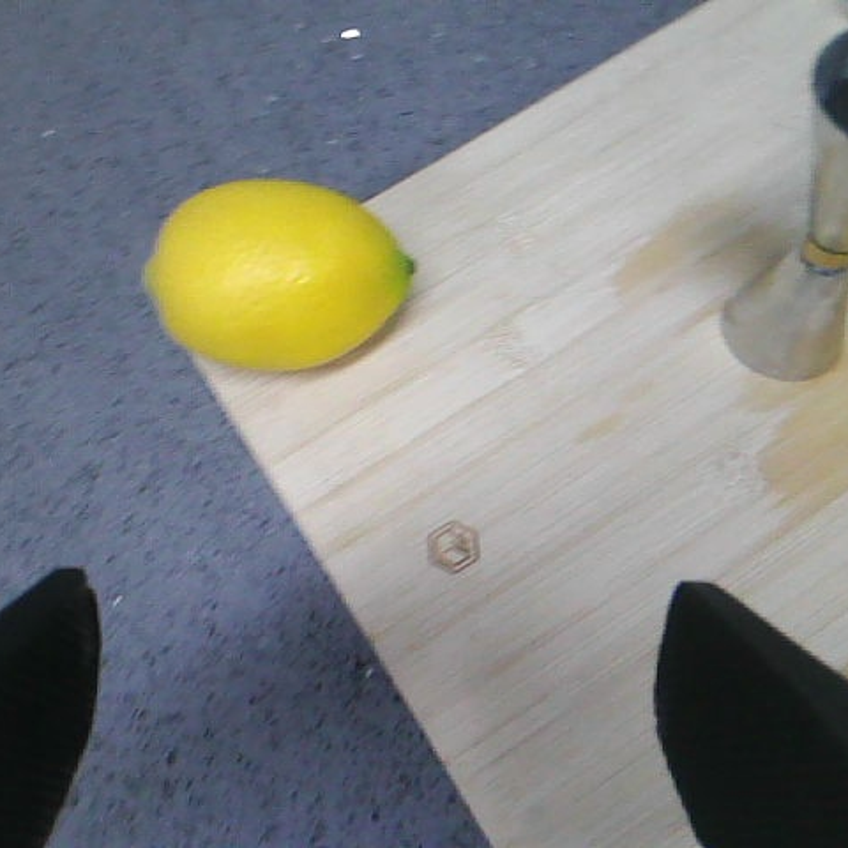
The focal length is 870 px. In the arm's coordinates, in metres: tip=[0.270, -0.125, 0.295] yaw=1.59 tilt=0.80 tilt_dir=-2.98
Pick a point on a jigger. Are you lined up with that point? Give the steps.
Jigger: at (847, 195)
Spot straight below the gripper: (438, 724)
Error right in the picture: about 0.109 m
Error up in the picture: about 0.123 m
Picture right, in the arm's axes = (cos(yaw), sin(yaw)) = (cos(1.59), sin(1.59)) = (-0.019, 1.000)
Picture up, in the arm's axes = (-sin(yaw), cos(yaw)) = (-1.000, -0.019)
Move = error right * picture right + error up * picture up = 0.109 * (-0.019, 1.000) + 0.123 * (-1.000, -0.019) = (-0.125, 0.107) m
Goal = tip + move = (0.270, -0.125) + (-0.125, 0.107) = (0.145, -0.018) m
Distance to move = sqrt((-0.125)^2 + 0.107^2) = 0.165 m
Lined up (within 0.02 m)? 0.165 >= 0.02, so no
